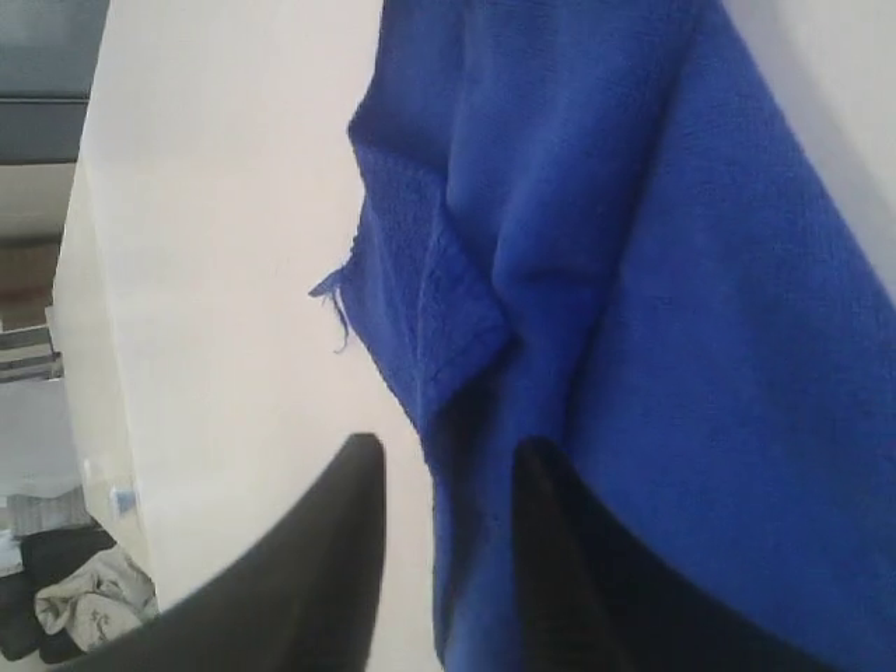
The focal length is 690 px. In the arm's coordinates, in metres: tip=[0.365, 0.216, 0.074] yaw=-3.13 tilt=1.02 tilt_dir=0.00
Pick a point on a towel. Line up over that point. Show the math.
Towel: pixel (629, 280)
Where the gripper would land: (654, 417)
Gap right in the image ≈ -0.012 m
Gap up in the image ≈ 0.027 m
Image right, in the arm's axes = (cos(yaw), sin(yaw)) = (cos(-3.13), sin(-3.13)) = (-1.000, -0.012)
Image up, in the arm's axes = (-sin(yaw), cos(yaw)) = (0.012, -1.000)
Move = gap right × image right + gap up × image up = -0.012 × (-1.000, -0.012) + 0.027 × (0.012, -1.000) = (0.012, -0.027) m
Target = tip + move = (0.365, 0.216) + (0.012, -0.027) = (0.377, 0.189) m
Distance to move = √(0.012² + (-0.027)²) = 0.030 m
Lined up already (within 0.02 m)? 0.030 ≥ 0.02, so no
